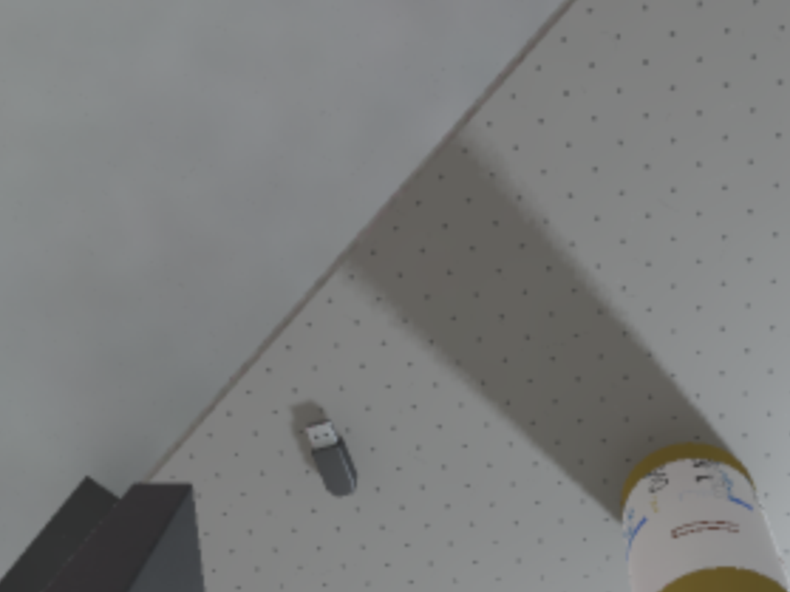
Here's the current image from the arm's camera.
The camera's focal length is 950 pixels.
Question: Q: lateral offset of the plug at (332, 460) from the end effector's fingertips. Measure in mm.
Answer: left by 93

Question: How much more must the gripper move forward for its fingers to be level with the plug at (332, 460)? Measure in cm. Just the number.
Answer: 28.9

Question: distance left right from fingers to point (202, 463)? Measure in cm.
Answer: left by 16.0

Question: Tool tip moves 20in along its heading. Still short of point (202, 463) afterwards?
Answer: Nope.

